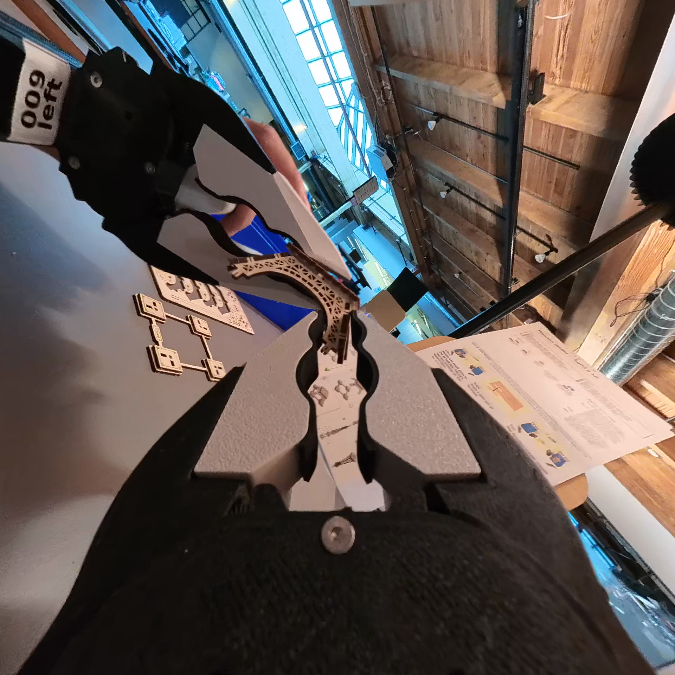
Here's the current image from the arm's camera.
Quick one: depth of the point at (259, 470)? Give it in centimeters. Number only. 6.4
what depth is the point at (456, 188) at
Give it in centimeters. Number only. 498.8
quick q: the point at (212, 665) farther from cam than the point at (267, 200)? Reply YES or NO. NO
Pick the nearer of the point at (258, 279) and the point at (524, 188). point at (258, 279)
